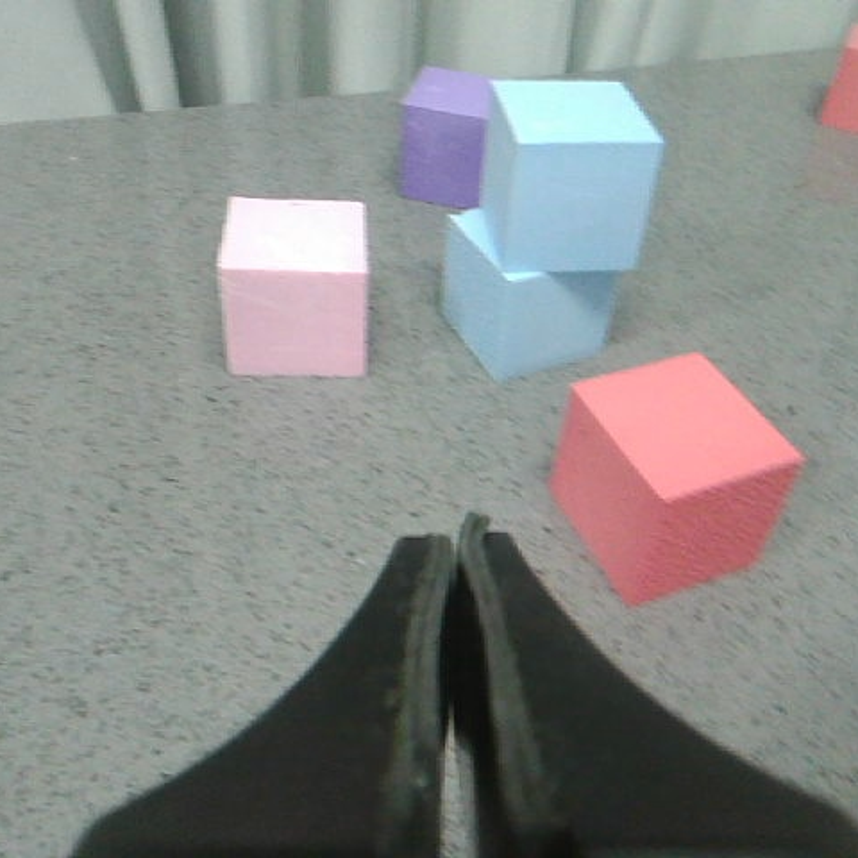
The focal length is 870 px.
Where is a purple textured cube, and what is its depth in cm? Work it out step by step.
Pixel: (447, 102)
Edge pixels: (434, 202), (450, 69)
Size in the image = √((450 − 434)² + (202 − 69)²) = 134 px
Physical size ≈ 8.2 cm
Depth = focal length × physical size / size in the image = 870 × 8.2 / 134 = 53.2 cm
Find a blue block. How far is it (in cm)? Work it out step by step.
Pixel: (576, 151)
Edge pixels: (572, 81), (572, 270)
Size in the image = 270 − 81 = 189 px
Physical size ≈ 8.3 cm
Depth = focal length × physical size / size in the image = 870 × 8.3 / 189 = 38.2 cm
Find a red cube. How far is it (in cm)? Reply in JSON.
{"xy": [674, 474], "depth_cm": 30.0}
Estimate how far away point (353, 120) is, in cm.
62.2
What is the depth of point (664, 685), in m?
0.306
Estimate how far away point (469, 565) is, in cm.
10.8
